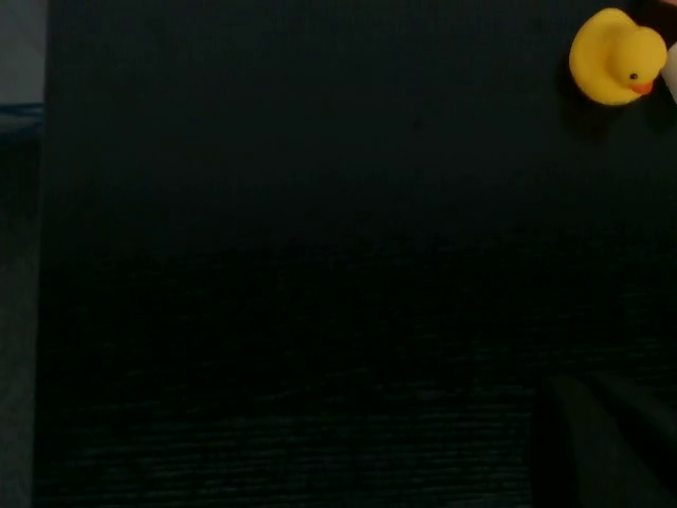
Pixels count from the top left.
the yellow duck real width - 57 mm.
